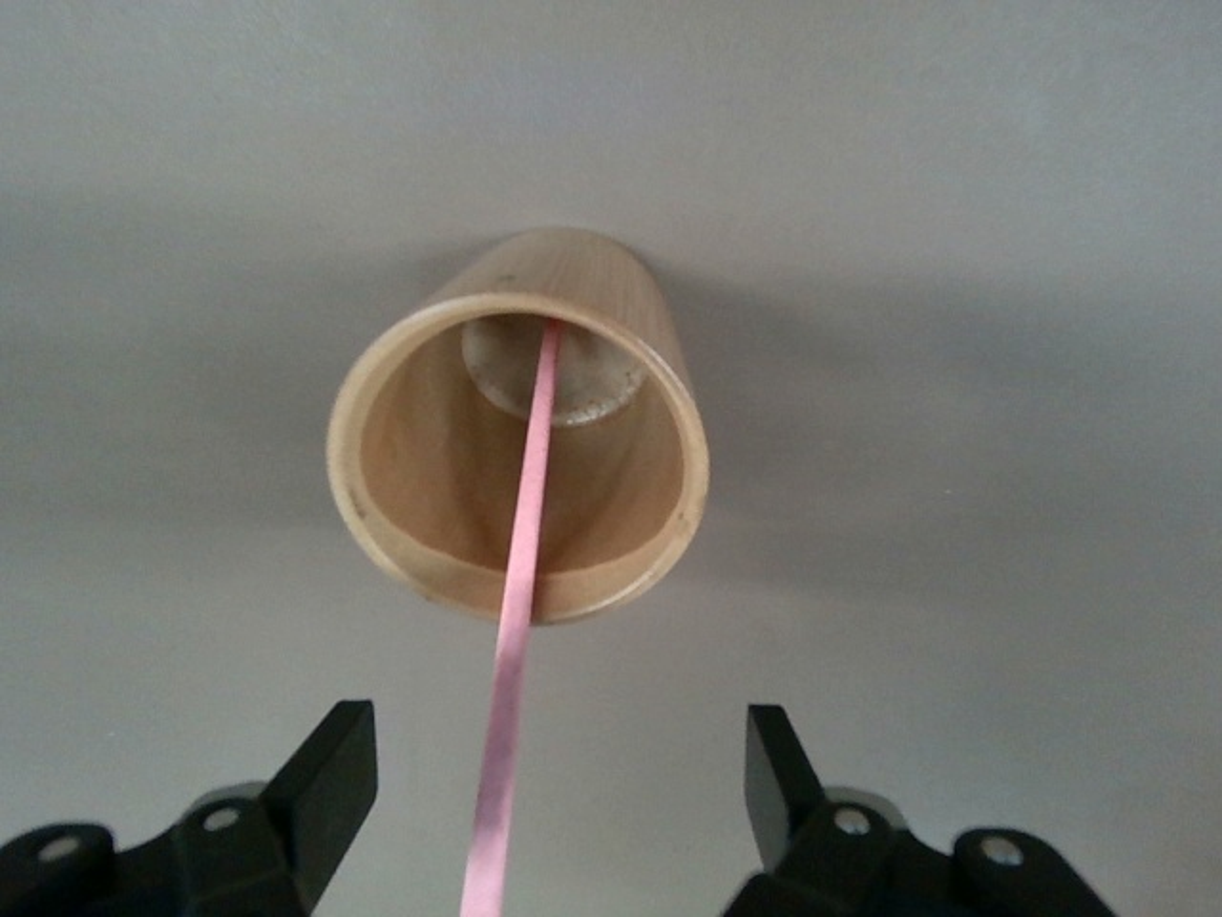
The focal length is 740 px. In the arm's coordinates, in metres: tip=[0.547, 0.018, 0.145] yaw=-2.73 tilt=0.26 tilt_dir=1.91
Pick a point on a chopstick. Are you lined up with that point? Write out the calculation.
Chopstick: pixel (520, 631)
Going straight down, the gripper lands at: (591, 477)
Gap right in the picture ≈ -0.011 m
Gap up in the picture ≈ 0.018 m (measured in the arm's xy plane; from this camera angle, the point appears below the landing spot)
Picture right, in the arm's axes = (cos(yaw), sin(yaw)) = (cos(-2.73), sin(-2.73)) = (-0.916, -0.400)
Picture up, in the arm's axes = (-sin(yaw), cos(yaw)) = (0.400, -0.916)
Move = gap right · picture right + gap up · picture up = -0.011 · (-0.916, -0.400) + 0.018 · (0.400, -0.916) = (0.017, -0.012) m
Goal = tip + move = (0.547, 0.018) + (0.017, -0.012) = (0.564, 0.006) m
Distance to move = √(0.017² + (-0.012)²) = 0.021 m
Lined up (within 0.02 m)? 0.021 ≥ 0.02, so no
